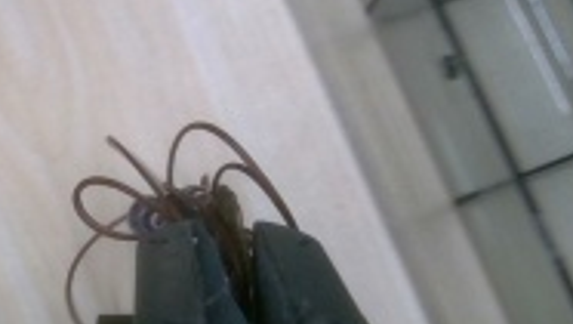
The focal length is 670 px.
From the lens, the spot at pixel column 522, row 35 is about 22.2 centimetres away.
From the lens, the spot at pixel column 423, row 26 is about 21.7 centimetres away.
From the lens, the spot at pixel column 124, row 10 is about 20.2 centimetres away.
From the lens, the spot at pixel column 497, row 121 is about 21.3 centimetres away.
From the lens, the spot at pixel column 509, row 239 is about 20.2 centimetres away.
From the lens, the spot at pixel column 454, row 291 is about 19.8 centimetres away.
